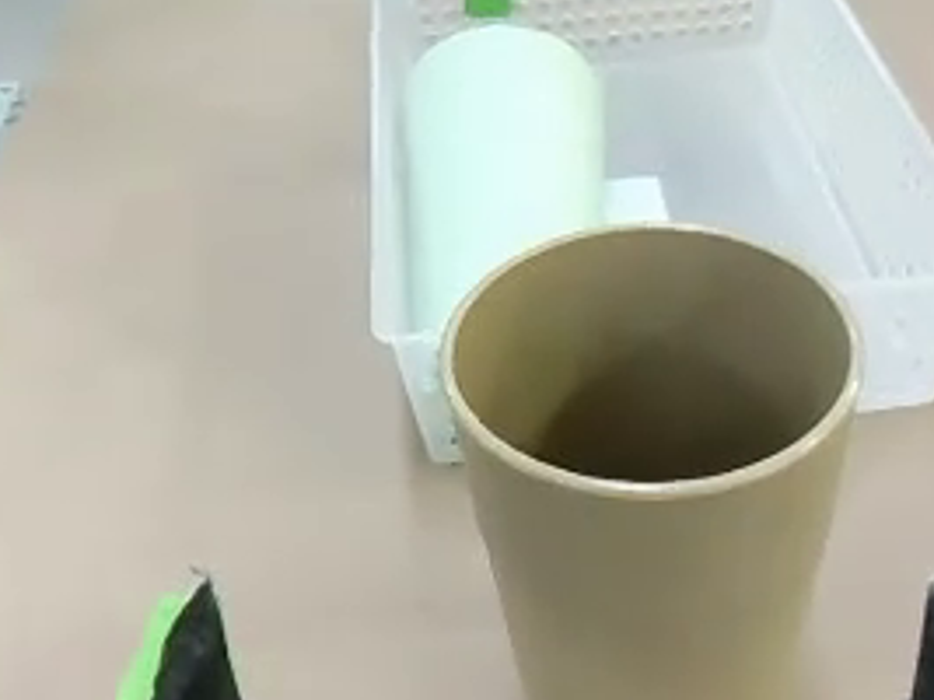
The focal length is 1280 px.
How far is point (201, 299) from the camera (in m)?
0.549
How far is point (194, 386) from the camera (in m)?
0.499
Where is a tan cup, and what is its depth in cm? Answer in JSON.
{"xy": [652, 519], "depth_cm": 22.6}
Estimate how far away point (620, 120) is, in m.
0.651
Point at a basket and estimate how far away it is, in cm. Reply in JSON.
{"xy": [862, 110], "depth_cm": 53.4}
